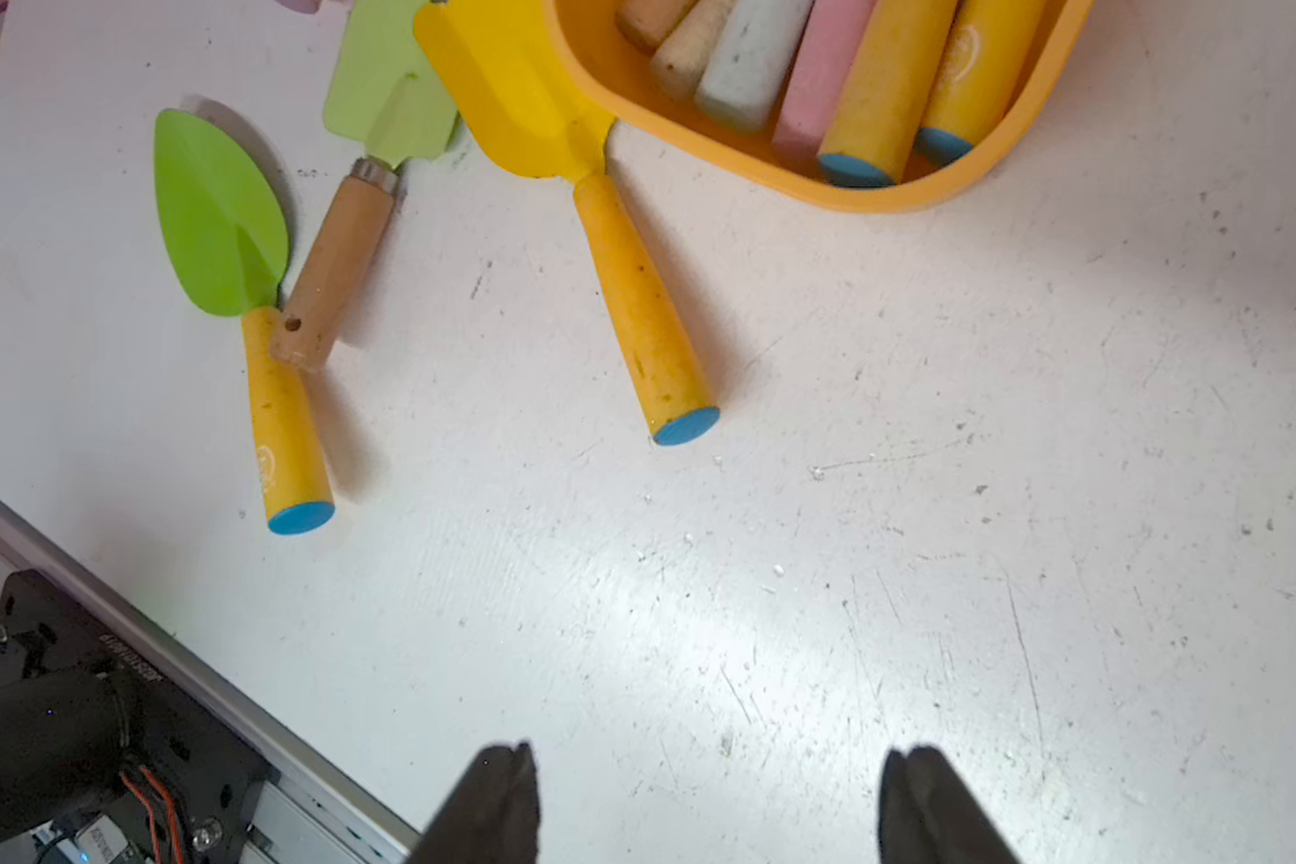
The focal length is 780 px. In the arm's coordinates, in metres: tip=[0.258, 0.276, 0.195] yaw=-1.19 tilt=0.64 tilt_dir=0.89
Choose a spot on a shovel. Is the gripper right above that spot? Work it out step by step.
Shovel: at (533, 123)
Spot straight below the gripper: (909, 555)
Gap right in the image ≈ -0.153 m
Gap up in the image ≈ 0.159 m
Image right, in the arm's axes = (cos(yaw), sin(yaw)) = (cos(-1.19), sin(-1.19)) = (0.372, -0.928)
Image up, in the arm's axes = (-sin(yaw), cos(yaw)) = (0.928, 0.372)
Move = gap right * image right + gap up * image up = -0.153 * (0.372, -0.928) + 0.159 * (0.928, 0.372) = (0.091, 0.201) m
Goal = tip + move = (0.258, 0.276) + (0.091, 0.201) = (0.349, 0.477) m
Length of the move = sqrt(0.091^2 + 0.201^2) = 0.221 m
Lined up (within 0.02 m)? 0.221 >= 0.02, so no
